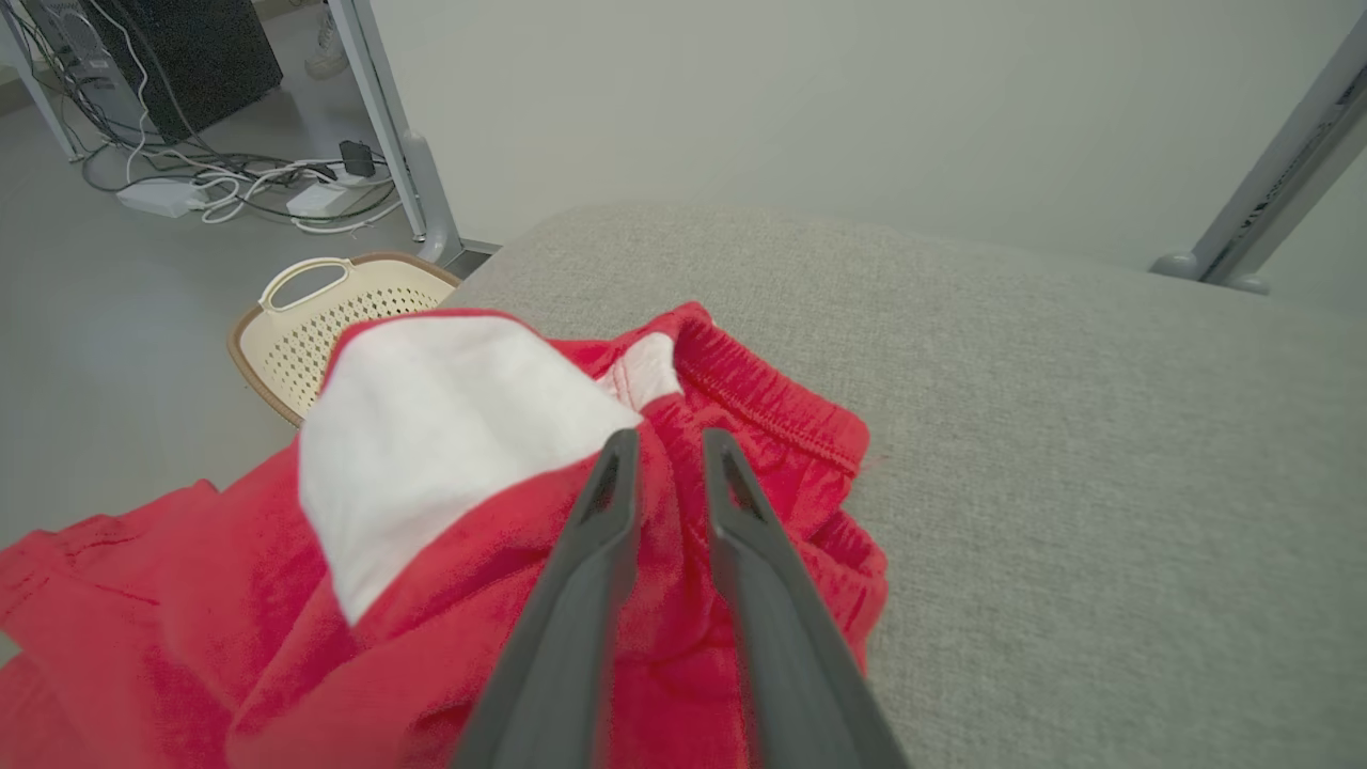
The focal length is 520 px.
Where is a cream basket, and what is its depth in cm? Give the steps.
Pixel: (319, 310)
Endpoints: (248, 384), (399, 254)
Apparent span = sqrt((399 - 248)^2 + (384 - 254)^2) = 199 px
True span: about 23.7 cm
Depth = focal length * true span / apparent span = 520 * 23.7 / 199 = 61.9 cm
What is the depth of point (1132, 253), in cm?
53.7
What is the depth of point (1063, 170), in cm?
50.6
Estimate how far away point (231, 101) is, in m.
1.213
